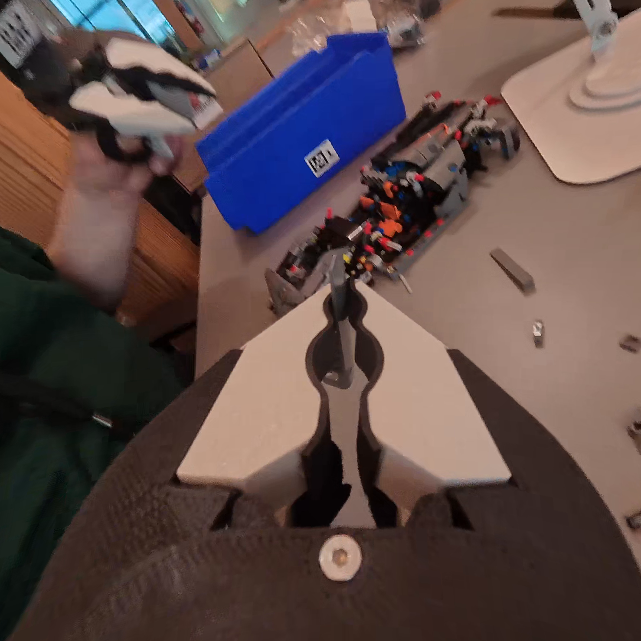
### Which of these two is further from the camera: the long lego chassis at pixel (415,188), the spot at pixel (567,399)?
The long lego chassis at pixel (415,188)

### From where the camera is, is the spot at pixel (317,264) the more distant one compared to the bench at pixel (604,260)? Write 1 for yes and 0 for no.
1

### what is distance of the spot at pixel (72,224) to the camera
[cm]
About 39.6 centimetres

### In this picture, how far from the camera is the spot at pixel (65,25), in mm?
About 4560 millimetres

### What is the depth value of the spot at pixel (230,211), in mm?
About 467 millimetres

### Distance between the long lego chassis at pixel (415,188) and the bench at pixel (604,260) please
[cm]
About 15.7 centimetres

